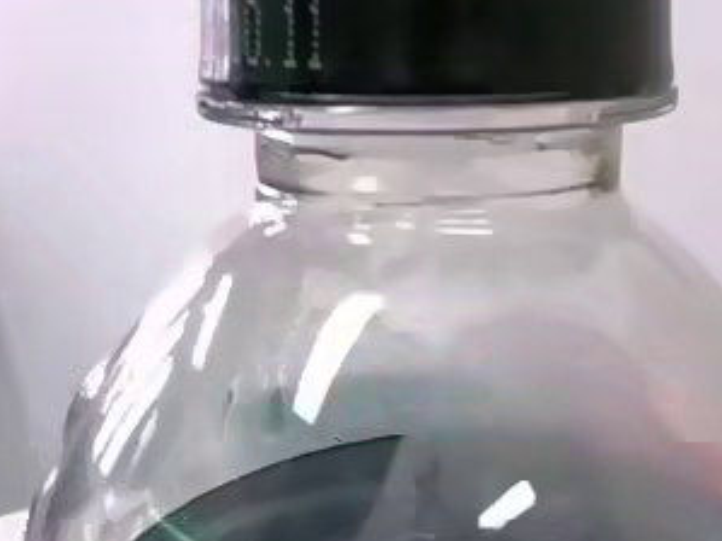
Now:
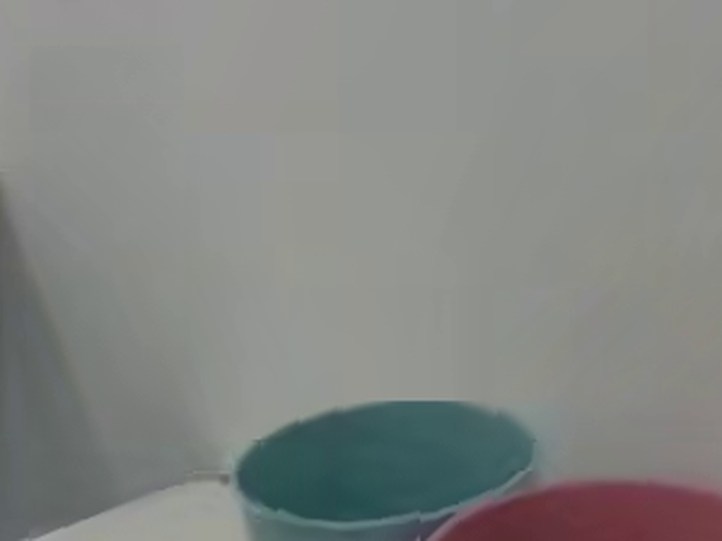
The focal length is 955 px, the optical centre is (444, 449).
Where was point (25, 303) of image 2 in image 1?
out of view
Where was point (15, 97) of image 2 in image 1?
out of view
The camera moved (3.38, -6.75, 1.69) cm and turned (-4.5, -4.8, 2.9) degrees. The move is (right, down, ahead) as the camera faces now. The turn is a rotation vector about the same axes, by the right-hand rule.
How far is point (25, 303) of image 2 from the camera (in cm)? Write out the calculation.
Same point in image 1: out of view, so can't triangulate
Depth ≈ 140.0 cm
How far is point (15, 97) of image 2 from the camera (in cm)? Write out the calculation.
Same point in image 1: out of view, so can't triangulate
Depth ≈ 120.8 cm
